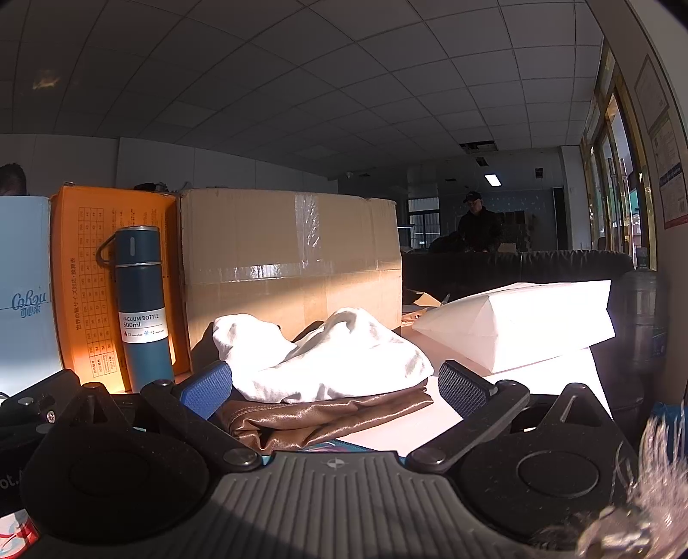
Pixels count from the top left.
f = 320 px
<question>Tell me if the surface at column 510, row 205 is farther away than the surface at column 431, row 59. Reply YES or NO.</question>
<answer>YES</answer>
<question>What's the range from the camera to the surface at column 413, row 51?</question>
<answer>2.16 m</answer>
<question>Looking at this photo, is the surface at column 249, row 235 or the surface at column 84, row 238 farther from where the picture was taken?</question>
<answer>The surface at column 249, row 235</answer>
